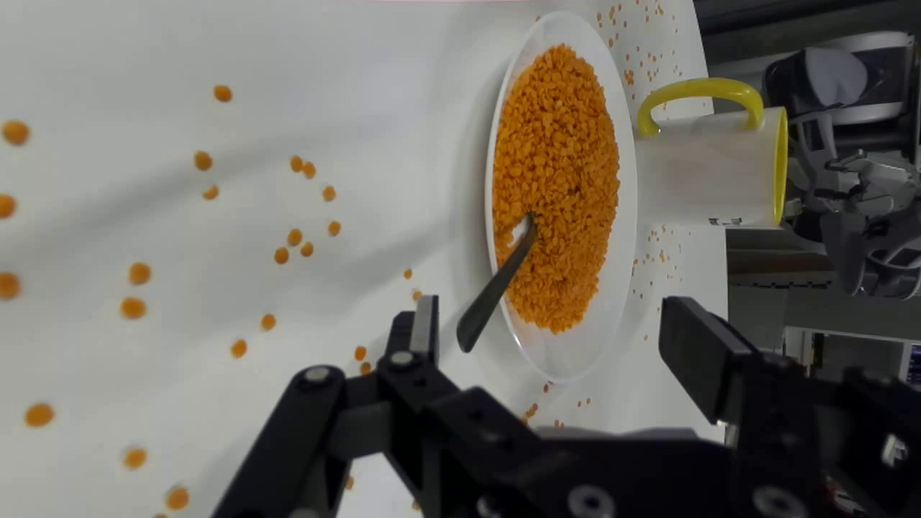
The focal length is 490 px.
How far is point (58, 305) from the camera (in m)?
0.10
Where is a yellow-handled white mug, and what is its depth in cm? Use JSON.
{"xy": [711, 157], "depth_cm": 32.8}
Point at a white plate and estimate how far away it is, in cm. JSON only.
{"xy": [564, 353], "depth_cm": 26.7}
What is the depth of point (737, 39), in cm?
226.8
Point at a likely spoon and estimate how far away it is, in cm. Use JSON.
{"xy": [471, 324], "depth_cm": 16.5}
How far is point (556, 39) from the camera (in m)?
0.24
